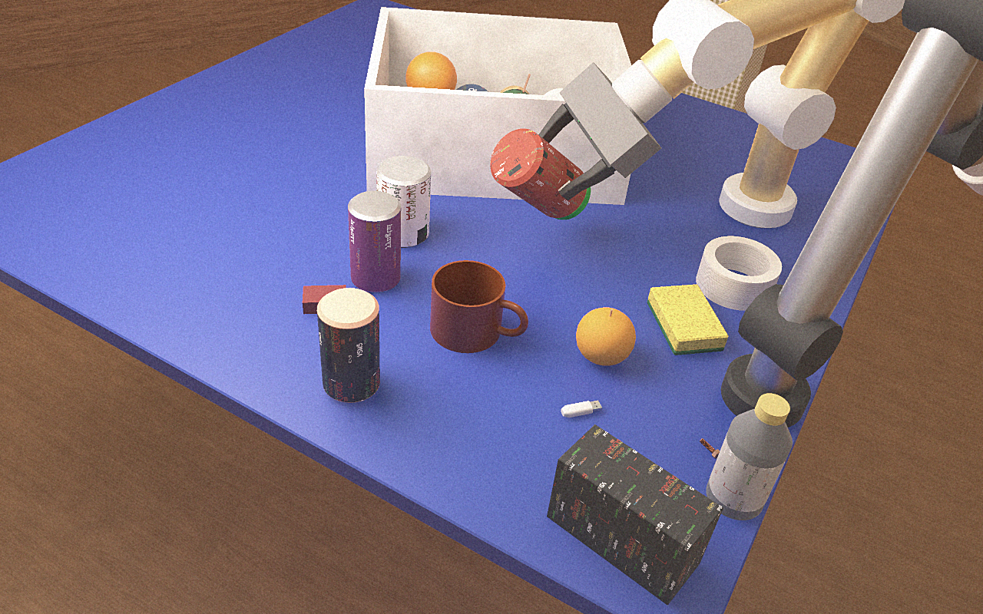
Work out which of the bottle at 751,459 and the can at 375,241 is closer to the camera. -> bottle
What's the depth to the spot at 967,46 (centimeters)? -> 73.4
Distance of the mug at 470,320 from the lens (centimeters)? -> 100.3
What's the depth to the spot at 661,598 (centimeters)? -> 79.8
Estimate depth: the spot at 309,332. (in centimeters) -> 104.5
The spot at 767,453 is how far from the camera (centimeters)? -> 81.3
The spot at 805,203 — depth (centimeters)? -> 136.2
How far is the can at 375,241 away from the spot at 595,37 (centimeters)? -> 62.9
